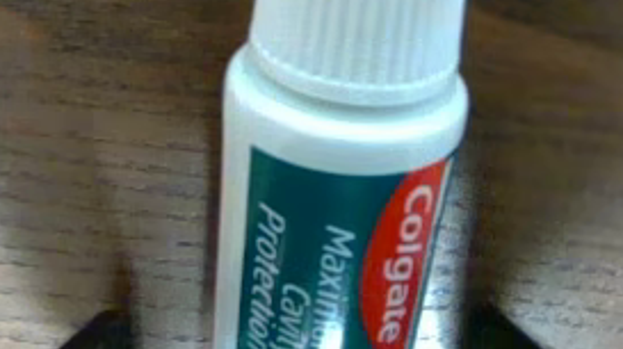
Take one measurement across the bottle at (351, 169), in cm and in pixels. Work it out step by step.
True span ~ 1.9 cm
Endpoints: (225, 162), (446, 175)
Span in pixels = sqrt((446 - 225)**2 + (175 - 162)**2) = 221 px
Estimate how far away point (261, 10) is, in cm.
6.0
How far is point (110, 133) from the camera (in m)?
0.08
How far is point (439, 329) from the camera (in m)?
0.10
